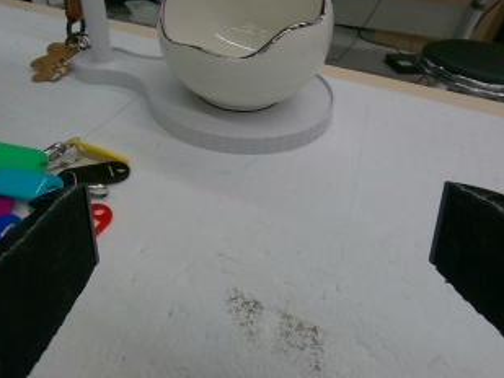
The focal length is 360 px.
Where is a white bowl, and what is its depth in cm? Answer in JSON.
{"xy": [245, 35], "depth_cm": 31.5}
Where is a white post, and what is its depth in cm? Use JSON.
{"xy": [97, 20], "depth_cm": 32.3}
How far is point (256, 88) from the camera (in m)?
0.250
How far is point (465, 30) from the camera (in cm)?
155.5
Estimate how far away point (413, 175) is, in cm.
26.1
